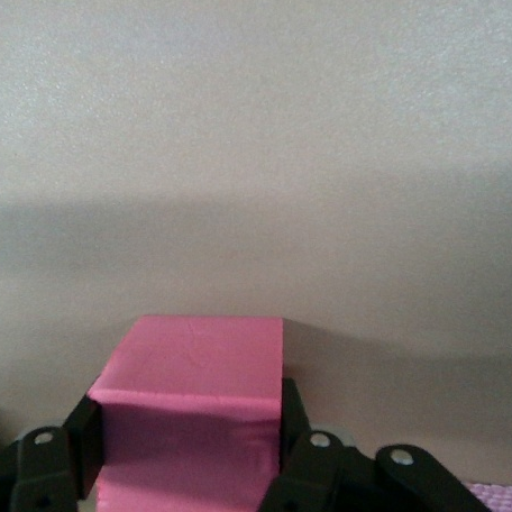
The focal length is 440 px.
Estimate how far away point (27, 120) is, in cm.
17.3
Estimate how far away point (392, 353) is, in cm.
17.0
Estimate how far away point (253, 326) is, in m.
0.17
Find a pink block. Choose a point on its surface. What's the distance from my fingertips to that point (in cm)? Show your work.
Where the fingertips would meet: pixel (195, 411), depth ≈ 16.4 cm
Pink block: pixel (188, 391), depth ≈ 12.5 cm
Ahead = object depth - fingertip depth = 12.5 - 16.4 = -3.9 cm
Right of the fingertips ≈ 0.0 cm
Down from the fingertips ≈ -2.1 cm
Total distance = √(ahead² + right² + down²) = √((-3.9)² + 0.0² + (-2.1)²) = 4.4 cm
